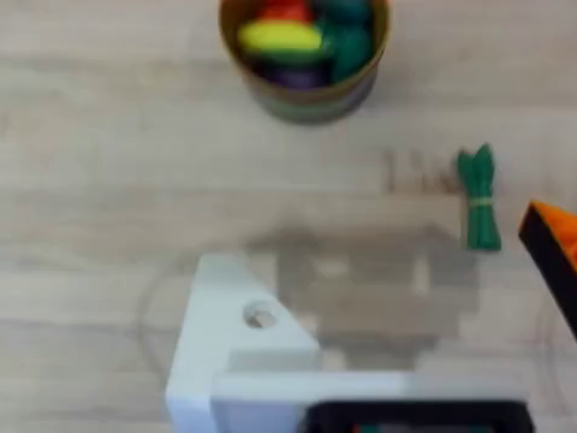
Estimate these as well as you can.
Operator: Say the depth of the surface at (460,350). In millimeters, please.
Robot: That's 399 mm.
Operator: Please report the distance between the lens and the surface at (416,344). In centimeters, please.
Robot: It's about 40 cm away.
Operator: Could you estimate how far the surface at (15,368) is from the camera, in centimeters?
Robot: Estimated at 42 cm.
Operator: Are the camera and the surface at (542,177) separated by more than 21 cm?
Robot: yes
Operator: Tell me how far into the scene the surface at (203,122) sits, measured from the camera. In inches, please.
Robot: It's about 19 in away.
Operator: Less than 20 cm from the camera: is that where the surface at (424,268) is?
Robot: no
